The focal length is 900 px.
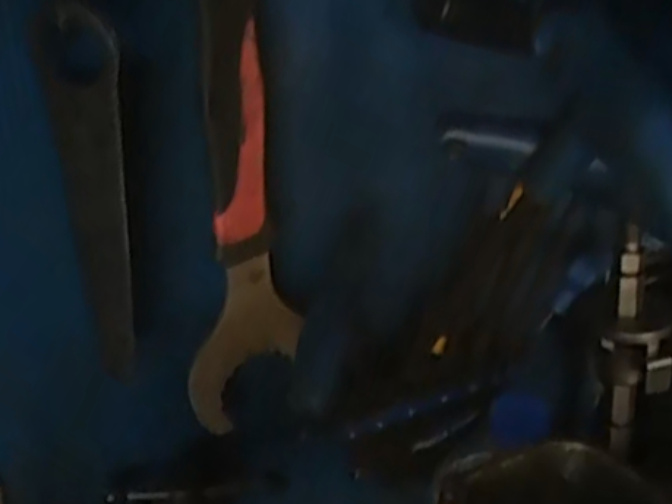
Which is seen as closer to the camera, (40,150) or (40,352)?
(40,150)

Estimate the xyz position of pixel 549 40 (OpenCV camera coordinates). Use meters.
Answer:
(0.085, -0.084, 0.355)

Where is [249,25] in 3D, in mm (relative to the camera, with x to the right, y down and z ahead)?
(-38, -100, 400)

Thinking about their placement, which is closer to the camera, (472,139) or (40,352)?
(472,139)

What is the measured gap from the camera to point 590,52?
0.375 metres

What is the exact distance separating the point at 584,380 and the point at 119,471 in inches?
13.39

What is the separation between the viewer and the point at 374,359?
0.504 meters

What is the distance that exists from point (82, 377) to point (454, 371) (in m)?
0.207

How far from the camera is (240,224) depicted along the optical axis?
443mm

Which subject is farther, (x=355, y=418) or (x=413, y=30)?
(x=355, y=418)

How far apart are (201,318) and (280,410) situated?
0.076 metres

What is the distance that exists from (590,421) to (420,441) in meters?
0.185

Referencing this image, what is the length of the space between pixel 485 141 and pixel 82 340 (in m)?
0.222

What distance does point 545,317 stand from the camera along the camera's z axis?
1.874ft

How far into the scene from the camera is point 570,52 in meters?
0.370

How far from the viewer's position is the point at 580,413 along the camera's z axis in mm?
668

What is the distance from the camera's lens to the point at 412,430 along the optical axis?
52.8cm

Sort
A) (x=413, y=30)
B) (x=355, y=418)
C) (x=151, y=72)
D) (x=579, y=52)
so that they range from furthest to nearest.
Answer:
1. (x=355, y=418)
2. (x=413, y=30)
3. (x=151, y=72)
4. (x=579, y=52)

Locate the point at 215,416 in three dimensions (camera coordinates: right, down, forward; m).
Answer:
(-0.065, 0.089, 0.492)

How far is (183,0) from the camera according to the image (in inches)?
15.50

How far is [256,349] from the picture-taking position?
0.478 meters

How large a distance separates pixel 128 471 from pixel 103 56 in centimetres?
22.7

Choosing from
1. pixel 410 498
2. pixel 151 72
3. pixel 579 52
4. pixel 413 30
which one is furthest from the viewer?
pixel 410 498
